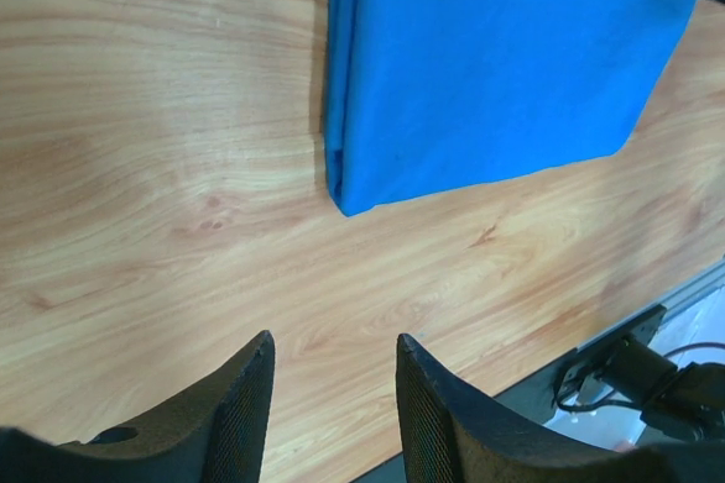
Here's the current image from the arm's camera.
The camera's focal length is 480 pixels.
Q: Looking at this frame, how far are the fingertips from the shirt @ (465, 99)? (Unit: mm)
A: 150
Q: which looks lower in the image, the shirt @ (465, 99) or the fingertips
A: the fingertips
